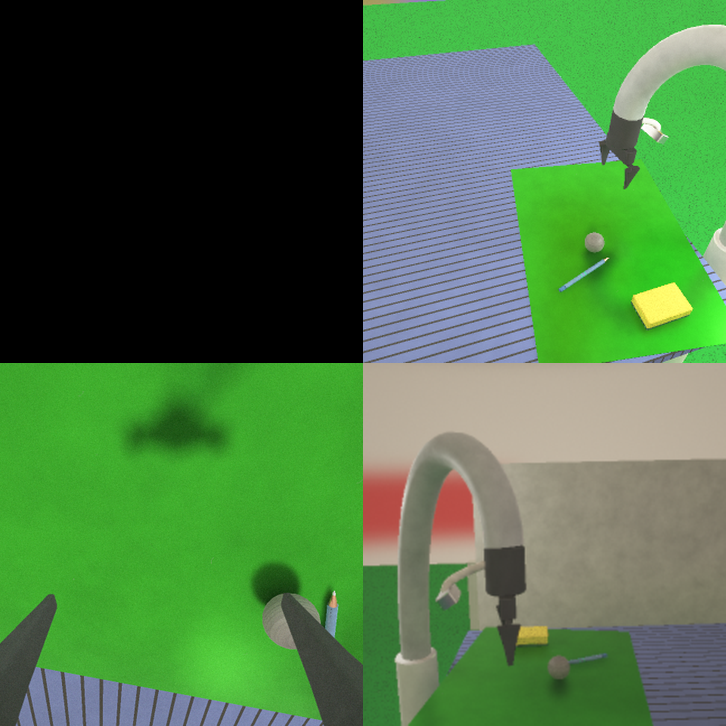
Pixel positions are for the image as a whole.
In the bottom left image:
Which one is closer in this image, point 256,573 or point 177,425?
point 177,425

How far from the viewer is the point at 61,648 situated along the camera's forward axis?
0.312 metres

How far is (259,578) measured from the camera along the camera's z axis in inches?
10.40

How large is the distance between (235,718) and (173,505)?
1.019ft

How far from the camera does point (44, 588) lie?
0.268 metres

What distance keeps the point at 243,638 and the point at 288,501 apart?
0.151 meters

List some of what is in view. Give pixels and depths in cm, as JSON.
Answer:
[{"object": "ball", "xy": [278, 622], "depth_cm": 24.2}]

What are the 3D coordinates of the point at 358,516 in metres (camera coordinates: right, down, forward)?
(0.134, -0.021, 0.233)

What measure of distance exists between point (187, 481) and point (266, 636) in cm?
18.3

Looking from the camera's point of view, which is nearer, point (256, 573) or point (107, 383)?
point (107, 383)

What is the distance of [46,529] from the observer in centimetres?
23.5

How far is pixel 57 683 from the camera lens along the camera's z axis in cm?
34.6

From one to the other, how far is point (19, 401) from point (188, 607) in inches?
8.16

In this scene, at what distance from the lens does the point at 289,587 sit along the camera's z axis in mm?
269

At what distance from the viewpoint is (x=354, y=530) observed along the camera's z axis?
0.239 metres

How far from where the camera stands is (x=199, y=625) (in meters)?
0.294

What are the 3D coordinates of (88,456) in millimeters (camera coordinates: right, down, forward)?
(-64, -61, 205)
